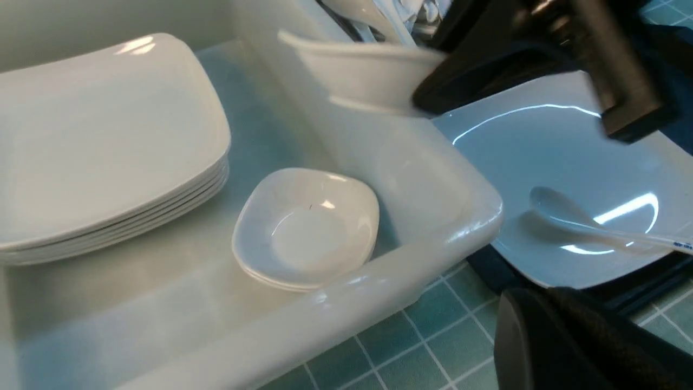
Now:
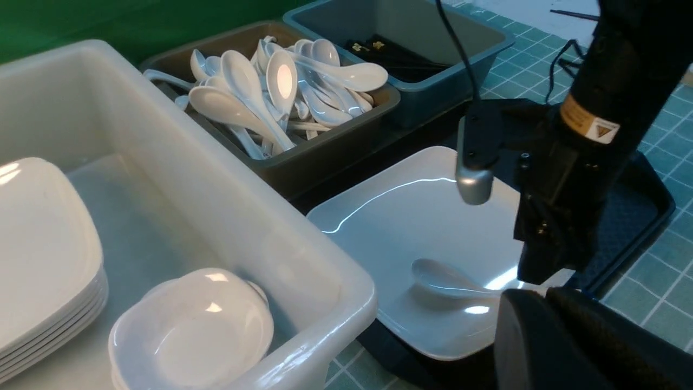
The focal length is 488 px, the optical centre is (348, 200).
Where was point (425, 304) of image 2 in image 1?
[537, 233]
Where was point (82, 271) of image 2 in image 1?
[211, 147]
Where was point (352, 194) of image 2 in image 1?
[472, 109]
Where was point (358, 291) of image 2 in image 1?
[486, 206]
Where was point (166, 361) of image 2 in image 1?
[278, 243]
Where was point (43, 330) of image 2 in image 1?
[174, 197]
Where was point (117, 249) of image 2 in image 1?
[236, 134]
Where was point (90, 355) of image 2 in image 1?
[209, 226]
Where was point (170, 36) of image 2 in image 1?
out of view
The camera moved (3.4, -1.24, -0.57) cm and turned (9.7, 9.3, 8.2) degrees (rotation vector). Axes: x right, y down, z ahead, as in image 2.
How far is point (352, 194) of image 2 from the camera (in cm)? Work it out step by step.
In image 1: (472, 109)
Lens distortion: small
With the camera's turn undone = (472, 109) rotated by (-9.7, -9.3, -8.2) degrees = (381, 183)
Shift in x = 381 - 352 = 29 px
Pixels from centre = 381 - 348 = 33 px
Depth = (focal length × move right - pixels from centre × move ahead) / shift = (488 × 3.4 - 33 × (-0.57)) / 29 = (1659.2 - (-18.81)) / 29 = 1678.01 / 29 = 57.9 cm
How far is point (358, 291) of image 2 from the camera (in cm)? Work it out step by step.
In image 1: (486, 206)
Lens distortion: small
With the camera's turn undone = (486, 206) rotated by (-9.7, -9.3, -8.2) degrees = (410, 274)
Shift in x = 410 - 358 = 52 px
Pixels from centre = 410 - 348 = 62 px
Depth = (focal length × move right - pixels from centre × move ahead) / shift = (488 × 3.4 - 62 × (-0.57)) / 52 = (1659.2 - (-35.34)) / 52 = 1694.54 / 52 = 32.6 cm
